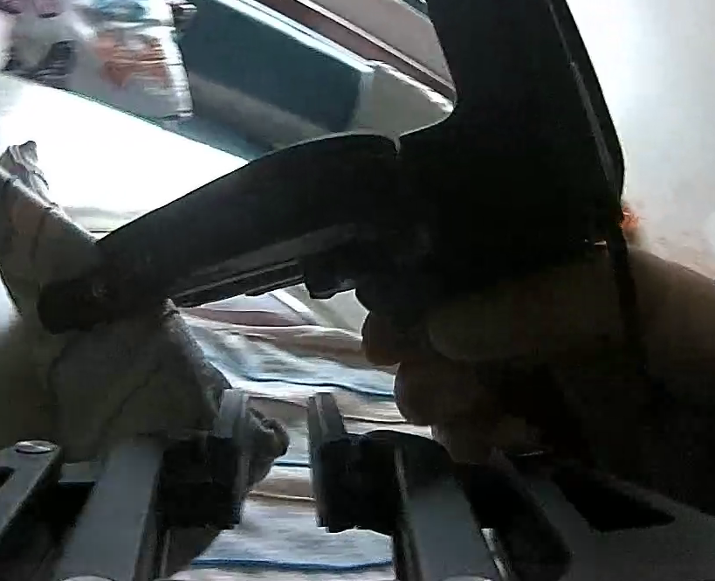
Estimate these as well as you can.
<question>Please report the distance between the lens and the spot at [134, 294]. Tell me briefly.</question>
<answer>The depth of the spot at [134, 294] is 17.6 centimeters.</answer>
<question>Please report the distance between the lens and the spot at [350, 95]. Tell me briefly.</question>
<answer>The depth of the spot at [350, 95] is 212.8 centimeters.</answer>
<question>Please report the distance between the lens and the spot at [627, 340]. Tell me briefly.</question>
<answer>The depth of the spot at [627, 340] is 15.5 centimeters.</answer>
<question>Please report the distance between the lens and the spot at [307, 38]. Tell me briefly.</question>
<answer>The depth of the spot at [307, 38] is 199.6 centimeters.</answer>
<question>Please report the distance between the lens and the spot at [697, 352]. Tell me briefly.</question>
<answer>The depth of the spot at [697, 352] is 16.2 centimeters.</answer>
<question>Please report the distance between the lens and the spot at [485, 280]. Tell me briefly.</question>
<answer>The depth of the spot at [485, 280] is 15.9 centimeters.</answer>
